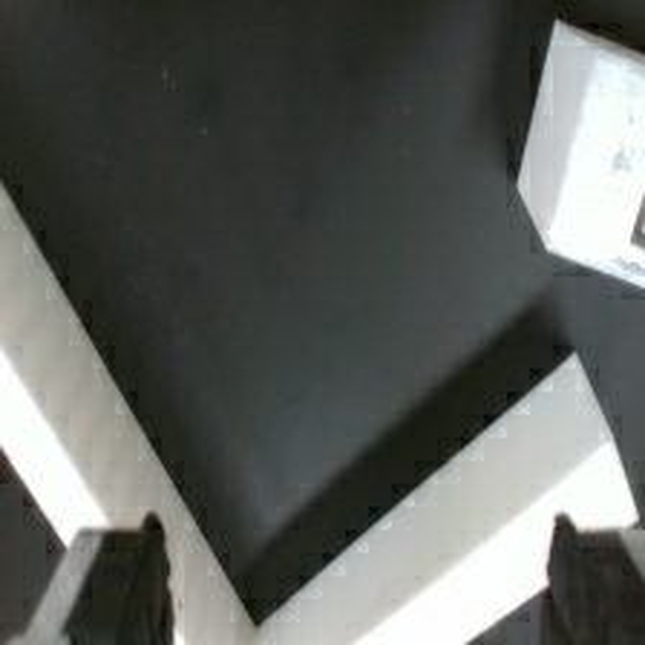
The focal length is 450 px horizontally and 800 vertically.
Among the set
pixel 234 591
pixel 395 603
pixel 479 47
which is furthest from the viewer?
pixel 234 591

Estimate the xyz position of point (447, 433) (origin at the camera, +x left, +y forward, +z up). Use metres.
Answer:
(-0.046, 0.175, -0.025)

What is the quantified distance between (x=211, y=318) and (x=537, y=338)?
11.8cm

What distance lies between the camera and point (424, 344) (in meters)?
0.166

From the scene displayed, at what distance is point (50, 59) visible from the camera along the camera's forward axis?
5.93 inches

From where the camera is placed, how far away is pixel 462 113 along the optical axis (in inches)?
5.68

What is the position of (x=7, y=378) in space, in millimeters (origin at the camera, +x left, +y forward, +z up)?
(106, 151, -11)

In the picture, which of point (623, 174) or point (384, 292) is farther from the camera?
point (384, 292)

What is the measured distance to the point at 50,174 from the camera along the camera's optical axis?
16.1 cm

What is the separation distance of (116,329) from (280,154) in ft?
0.253

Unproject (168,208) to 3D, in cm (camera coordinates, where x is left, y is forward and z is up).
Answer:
(5.6, 16.1, 2.2)

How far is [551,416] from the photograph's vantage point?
0.507 feet

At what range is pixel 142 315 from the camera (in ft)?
0.568

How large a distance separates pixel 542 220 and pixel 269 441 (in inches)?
4.33

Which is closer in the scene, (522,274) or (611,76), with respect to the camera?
(611,76)

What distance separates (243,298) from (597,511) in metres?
0.124

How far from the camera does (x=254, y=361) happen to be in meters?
0.174

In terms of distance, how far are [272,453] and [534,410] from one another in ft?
0.326

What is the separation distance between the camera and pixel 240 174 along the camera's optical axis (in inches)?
6.12

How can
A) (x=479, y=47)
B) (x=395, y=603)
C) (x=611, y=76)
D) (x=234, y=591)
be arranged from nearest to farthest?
(x=611, y=76) → (x=479, y=47) → (x=395, y=603) → (x=234, y=591)

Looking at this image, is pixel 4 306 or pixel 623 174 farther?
pixel 4 306

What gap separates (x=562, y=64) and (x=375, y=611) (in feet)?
0.385

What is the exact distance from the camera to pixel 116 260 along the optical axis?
168 mm
